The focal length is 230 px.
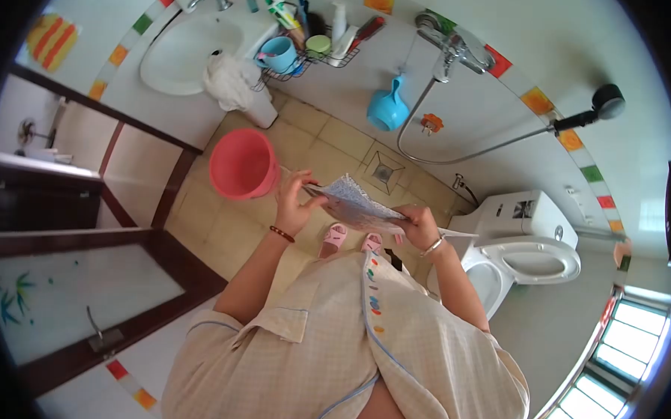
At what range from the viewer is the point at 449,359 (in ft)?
0.562

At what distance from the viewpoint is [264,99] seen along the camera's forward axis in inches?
46.68

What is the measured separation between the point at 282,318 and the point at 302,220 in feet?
0.808

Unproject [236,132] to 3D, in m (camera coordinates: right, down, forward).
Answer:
(-0.494, -0.387, 1.023)

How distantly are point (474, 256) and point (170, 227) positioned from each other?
2.027m

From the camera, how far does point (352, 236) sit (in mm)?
1313

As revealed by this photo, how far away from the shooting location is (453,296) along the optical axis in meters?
0.358

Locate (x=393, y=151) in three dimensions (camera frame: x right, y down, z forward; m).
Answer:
(0.348, -0.350, 1.314)

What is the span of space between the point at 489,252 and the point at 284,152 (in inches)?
51.93

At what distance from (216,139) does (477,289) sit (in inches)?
84.97

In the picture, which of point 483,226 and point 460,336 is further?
point 483,226

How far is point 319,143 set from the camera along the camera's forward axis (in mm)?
1391

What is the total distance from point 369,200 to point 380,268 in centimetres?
11.0

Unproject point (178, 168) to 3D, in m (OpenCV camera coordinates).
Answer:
(-1.193, -0.315, 1.427)

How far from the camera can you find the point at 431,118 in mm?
789

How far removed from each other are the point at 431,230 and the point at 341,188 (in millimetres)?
180

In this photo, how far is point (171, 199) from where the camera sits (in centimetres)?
146.6

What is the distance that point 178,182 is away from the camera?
145.1 cm

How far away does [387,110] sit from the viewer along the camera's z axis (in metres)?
0.794
